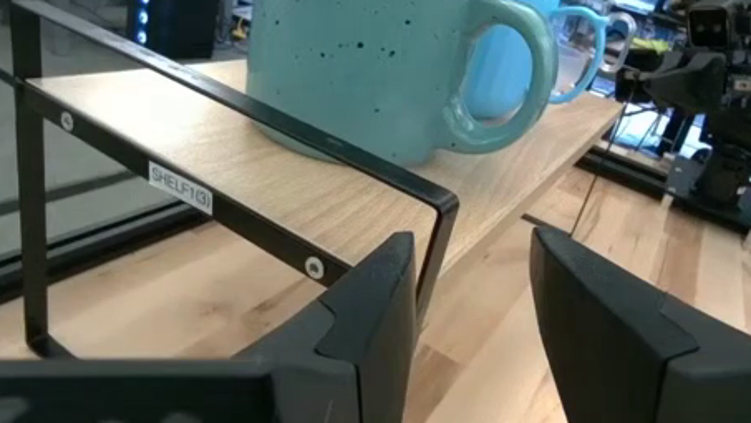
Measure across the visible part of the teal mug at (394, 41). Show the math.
Physical size ≈ 12.5 cm
Edges: (254, 6), (555, 83)
Apparent size = √((555 − 254)² + (83 − 6)²) = 311 px
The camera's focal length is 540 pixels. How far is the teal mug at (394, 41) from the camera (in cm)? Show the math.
Distance = focal length × physical size / apparent size = 540 × 12.5 / 311 = 21.7 cm
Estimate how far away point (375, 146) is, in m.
0.221
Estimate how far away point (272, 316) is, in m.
0.346
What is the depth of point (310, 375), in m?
0.042
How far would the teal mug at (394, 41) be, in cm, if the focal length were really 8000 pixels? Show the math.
Distance = focal length × physical size / apparent size = 8000 × 12.5 / 311 = 321.5 cm
